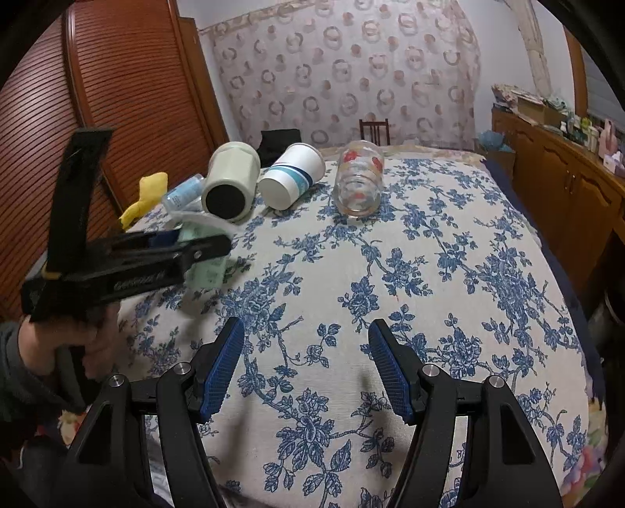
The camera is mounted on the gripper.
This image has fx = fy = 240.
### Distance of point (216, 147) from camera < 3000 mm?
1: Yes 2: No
1

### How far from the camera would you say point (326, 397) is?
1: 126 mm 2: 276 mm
1

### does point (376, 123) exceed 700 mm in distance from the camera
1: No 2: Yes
2

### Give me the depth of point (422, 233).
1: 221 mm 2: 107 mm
1

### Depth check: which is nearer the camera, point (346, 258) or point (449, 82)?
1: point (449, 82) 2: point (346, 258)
2

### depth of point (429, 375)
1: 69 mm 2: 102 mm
1

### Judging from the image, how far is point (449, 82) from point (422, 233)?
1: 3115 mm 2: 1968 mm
2

